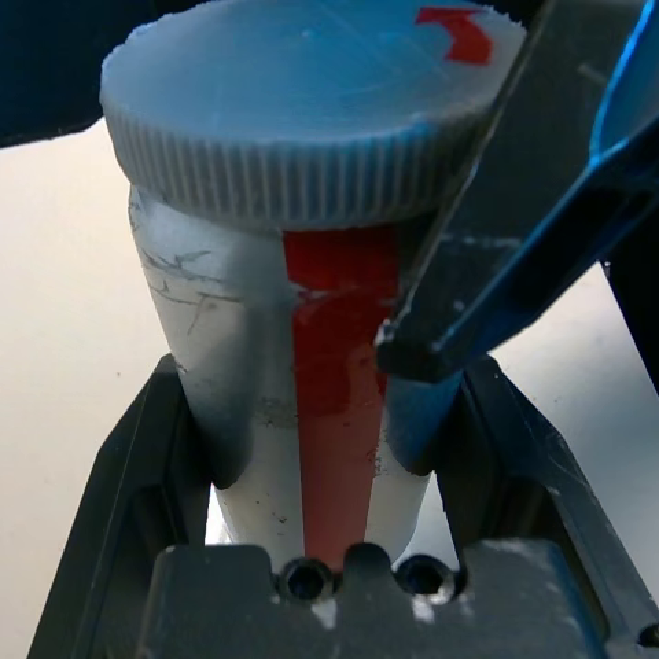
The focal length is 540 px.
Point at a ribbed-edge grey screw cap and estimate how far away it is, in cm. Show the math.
Location: (257, 113)
Opposite edges: (105, 114), (483, 114)
Size in pixels = 483 - 105 = 378 px
Real size ≈ 4.0 cm
Distance from the camera = focal length · real size / size in pixels = 540 · 4.0 / 378 = 5.7 cm
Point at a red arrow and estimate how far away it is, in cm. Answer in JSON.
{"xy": [471, 48], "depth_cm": 6.0}
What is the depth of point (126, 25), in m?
0.107
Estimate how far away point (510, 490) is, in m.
0.078
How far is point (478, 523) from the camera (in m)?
0.085
